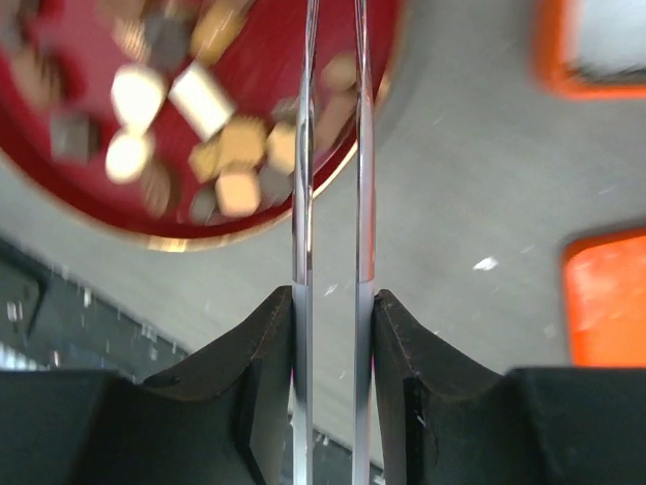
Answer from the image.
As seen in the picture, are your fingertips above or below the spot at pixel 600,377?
Above.
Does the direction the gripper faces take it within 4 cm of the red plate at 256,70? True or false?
False.
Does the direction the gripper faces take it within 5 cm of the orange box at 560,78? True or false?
False.
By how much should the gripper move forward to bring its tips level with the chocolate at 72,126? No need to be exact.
Around 16 cm.
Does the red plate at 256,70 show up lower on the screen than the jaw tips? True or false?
False.
